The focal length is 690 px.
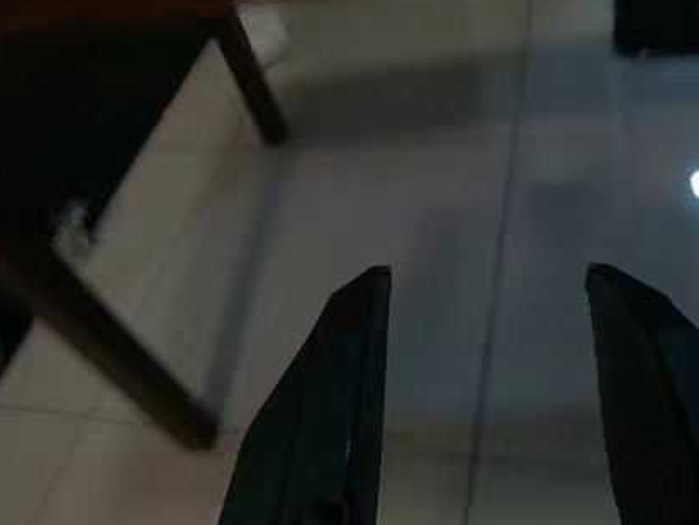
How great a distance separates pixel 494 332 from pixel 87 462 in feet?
1.839

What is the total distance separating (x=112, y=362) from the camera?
781 mm

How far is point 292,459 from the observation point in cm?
7.2

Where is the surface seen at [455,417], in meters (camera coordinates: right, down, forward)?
(0.131, 0.187, 0.854)

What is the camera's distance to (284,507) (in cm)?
6.9

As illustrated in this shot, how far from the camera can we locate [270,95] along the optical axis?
124.5cm

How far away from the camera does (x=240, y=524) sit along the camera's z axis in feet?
0.222

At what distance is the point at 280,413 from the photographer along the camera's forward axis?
0.077m

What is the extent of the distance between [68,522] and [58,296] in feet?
1.228

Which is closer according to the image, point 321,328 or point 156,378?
point 321,328

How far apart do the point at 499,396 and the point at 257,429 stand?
0.812m

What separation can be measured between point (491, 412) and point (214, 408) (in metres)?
0.368

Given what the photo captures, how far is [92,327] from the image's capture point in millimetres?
743

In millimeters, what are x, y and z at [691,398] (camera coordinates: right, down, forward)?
(37, 15, 74)

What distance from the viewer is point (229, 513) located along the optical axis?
0.069 metres

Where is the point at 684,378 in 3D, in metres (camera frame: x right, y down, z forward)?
(0.038, 0.013, 0.076)

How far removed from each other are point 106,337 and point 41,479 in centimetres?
33.0

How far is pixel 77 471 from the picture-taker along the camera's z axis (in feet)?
3.159

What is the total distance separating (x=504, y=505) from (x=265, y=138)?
2.598ft
